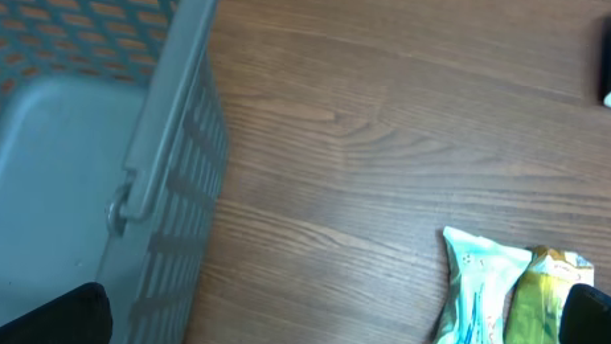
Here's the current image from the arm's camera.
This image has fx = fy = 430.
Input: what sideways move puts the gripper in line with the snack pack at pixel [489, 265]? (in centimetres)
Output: The sideways correction needed to align the end effector with the snack pack at pixel [489, 265] is 15.6 centimeters right.
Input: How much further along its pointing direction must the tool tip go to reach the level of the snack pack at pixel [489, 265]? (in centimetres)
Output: The approach-axis offset between the TCP and the snack pack at pixel [489, 265] is 25.6 centimeters.
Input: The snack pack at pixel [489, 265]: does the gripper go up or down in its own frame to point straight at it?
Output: In the gripper frame, pointing straight at the snack pack at pixel [489, 265] requires the gripper to move down.
